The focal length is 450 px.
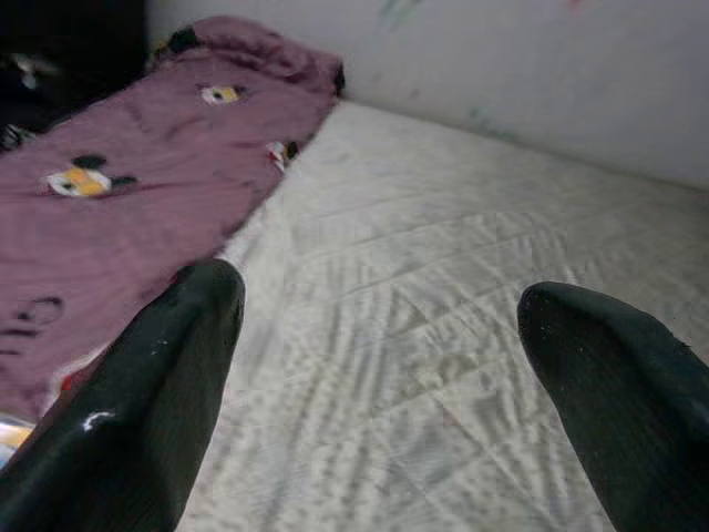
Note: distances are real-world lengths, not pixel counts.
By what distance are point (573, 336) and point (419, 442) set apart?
43.8cm

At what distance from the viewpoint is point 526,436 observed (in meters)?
0.52

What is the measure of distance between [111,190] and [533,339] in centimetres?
75.5

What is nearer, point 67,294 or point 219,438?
point 219,438

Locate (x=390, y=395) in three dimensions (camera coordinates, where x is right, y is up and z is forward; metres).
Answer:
(0.038, -0.150, 0.525)

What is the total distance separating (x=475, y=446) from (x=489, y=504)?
0.06 m

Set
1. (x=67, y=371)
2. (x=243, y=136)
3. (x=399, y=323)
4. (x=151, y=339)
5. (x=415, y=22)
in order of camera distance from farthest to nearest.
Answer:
1. (x=415, y=22)
2. (x=243, y=136)
3. (x=399, y=323)
4. (x=67, y=371)
5. (x=151, y=339)

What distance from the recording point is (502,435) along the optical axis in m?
0.51

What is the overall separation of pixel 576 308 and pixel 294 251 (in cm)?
63.5

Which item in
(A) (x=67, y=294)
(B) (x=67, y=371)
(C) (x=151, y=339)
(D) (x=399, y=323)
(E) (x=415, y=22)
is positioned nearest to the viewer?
(C) (x=151, y=339)

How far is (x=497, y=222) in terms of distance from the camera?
2.977ft

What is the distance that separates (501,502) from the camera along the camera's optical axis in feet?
1.47

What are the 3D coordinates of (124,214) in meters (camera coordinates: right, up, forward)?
(-0.343, 0.076, 0.662)

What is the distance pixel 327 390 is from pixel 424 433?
0.12 m

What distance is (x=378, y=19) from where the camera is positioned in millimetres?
1190

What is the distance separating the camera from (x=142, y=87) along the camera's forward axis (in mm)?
995

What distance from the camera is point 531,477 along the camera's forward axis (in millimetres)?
476

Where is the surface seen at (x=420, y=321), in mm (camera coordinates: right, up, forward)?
(87, -78, 632)

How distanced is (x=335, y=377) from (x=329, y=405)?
1.52 inches

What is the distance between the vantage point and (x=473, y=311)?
2.205 ft

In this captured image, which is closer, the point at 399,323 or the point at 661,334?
the point at 661,334

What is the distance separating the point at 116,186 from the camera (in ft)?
2.35

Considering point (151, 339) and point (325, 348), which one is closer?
point (151, 339)
